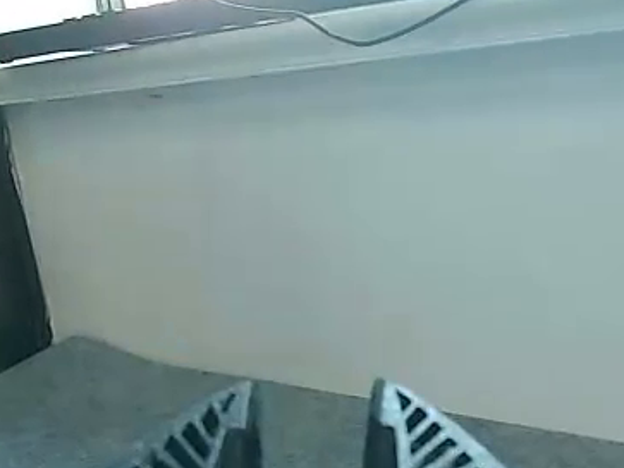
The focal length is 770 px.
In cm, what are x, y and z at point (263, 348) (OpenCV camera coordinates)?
(-3.8, 9.1, 61.0)

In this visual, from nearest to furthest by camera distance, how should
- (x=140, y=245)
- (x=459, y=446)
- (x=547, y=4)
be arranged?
(x=459, y=446), (x=547, y=4), (x=140, y=245)

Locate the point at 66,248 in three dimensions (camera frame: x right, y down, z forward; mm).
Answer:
(-232, 14, 736)

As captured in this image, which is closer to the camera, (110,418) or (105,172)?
(110,418)

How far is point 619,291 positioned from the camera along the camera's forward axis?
44.2 centimetres

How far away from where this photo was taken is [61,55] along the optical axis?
2.109 ft

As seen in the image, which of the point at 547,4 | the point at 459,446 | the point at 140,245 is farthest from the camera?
the point at 140,245

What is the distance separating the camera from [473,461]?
0.341 feet

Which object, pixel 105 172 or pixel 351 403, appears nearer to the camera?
pixel 351 403

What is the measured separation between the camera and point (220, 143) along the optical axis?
0.59 m

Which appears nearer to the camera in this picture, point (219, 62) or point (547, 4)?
point (547, 4)

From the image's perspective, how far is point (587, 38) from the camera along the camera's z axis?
423mm

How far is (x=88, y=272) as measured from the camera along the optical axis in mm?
725

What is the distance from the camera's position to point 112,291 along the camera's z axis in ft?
2.33

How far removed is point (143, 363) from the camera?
0.64 m

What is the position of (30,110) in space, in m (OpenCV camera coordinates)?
(-0.255, -0.111, 0.710)

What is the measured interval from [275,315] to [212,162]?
0.420ft

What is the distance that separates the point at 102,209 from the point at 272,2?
27.4 cm

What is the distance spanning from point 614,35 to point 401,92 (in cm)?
13.1

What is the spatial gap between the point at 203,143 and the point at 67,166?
0.559 feet

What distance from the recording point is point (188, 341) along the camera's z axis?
2.177 ft

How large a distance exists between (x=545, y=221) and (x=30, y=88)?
45.2 centimetres

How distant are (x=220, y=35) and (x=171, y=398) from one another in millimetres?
260
